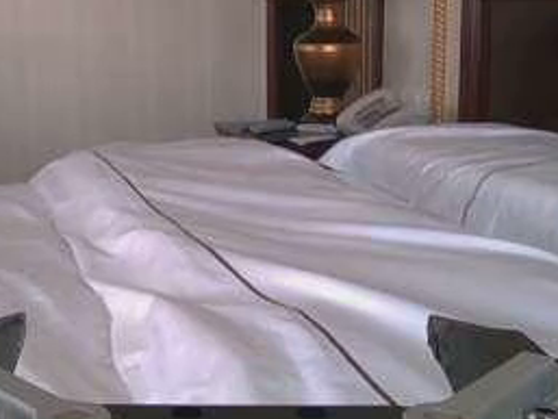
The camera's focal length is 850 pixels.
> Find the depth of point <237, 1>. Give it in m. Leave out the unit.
3.74
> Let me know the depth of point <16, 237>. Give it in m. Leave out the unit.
1.25
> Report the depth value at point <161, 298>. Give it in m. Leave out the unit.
0.84
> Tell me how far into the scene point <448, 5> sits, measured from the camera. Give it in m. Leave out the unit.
2.33
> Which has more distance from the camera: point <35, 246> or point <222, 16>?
point <222, 16>
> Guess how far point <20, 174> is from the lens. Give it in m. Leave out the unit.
3.60
